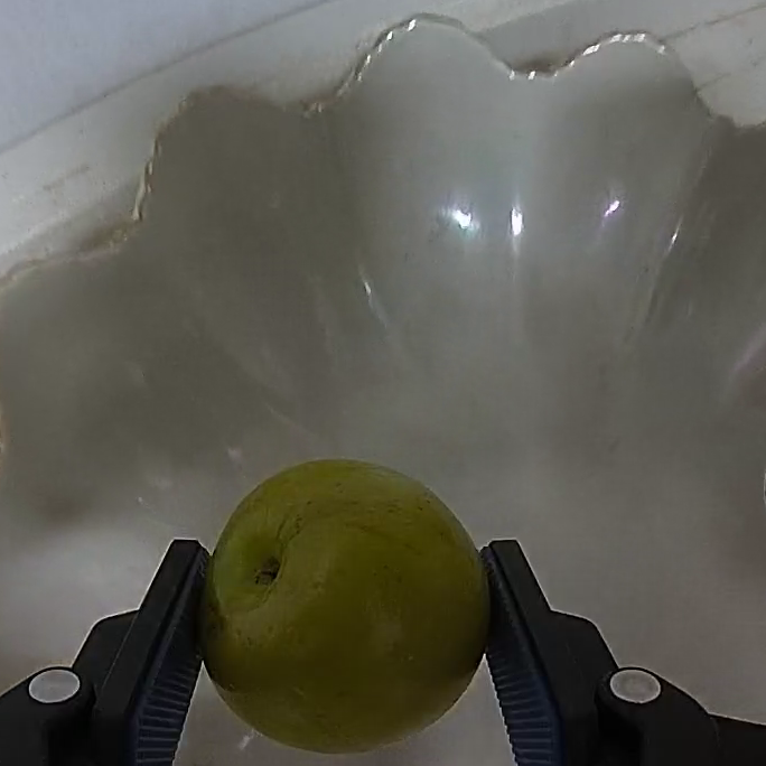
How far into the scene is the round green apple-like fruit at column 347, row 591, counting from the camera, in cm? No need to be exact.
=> Roughly 9 cm.
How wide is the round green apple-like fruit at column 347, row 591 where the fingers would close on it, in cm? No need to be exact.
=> I'd put it at 4 cm.
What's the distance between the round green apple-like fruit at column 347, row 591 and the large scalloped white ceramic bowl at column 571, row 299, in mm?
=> Roughly 139 mm.
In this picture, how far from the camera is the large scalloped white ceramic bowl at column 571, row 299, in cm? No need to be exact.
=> 20 cm or so.
